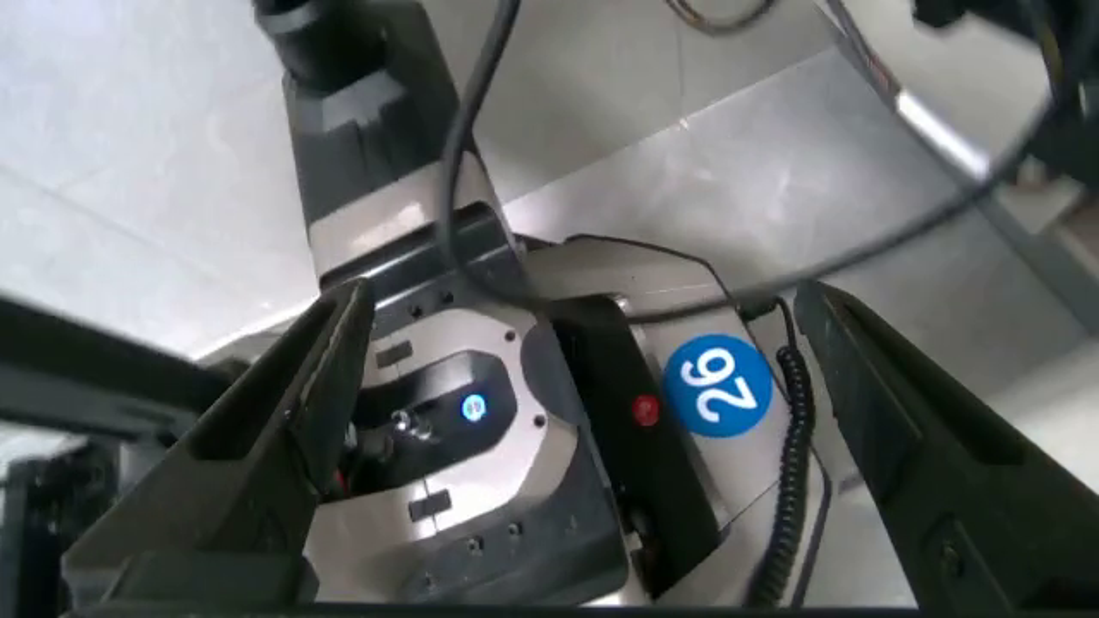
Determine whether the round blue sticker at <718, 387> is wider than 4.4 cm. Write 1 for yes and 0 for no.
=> 1
